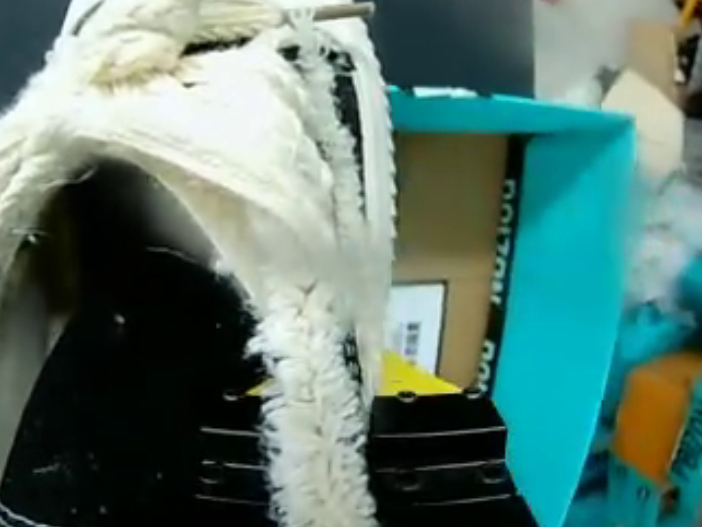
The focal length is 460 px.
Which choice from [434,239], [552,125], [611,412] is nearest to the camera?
[552,125]

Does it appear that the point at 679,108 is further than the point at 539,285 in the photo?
Yes

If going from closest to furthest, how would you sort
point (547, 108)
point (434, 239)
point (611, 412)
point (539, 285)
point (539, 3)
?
point (547, 108) → point (539, 285) → point (434, 239) → point (539, 3) → point (611, 412)

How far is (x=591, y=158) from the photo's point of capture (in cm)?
30.1

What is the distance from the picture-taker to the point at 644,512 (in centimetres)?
115.4

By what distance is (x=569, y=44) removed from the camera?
47.19 inches

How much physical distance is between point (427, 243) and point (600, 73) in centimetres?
120.4

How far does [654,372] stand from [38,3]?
157.9cm

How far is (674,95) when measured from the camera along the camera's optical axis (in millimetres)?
1224

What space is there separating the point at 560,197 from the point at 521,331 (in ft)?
0.408

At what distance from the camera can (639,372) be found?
119.8cm

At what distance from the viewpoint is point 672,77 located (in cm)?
122.9

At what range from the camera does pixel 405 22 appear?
369 millimetres

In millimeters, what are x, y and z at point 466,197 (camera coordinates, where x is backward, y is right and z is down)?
(-407, 105, -58)

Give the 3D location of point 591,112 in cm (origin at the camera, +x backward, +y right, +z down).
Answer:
(-25.3, 15.3, -9.0)

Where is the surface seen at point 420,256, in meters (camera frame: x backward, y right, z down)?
(-0.410, 0.062, -0.005)

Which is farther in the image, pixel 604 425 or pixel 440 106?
pixel 604 425

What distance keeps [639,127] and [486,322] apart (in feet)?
3.442

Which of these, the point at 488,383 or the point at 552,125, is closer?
the point at 552,125

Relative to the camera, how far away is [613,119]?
263mm

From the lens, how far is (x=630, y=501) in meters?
1.225

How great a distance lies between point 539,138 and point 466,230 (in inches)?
4.18

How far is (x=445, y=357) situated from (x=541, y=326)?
105 mm
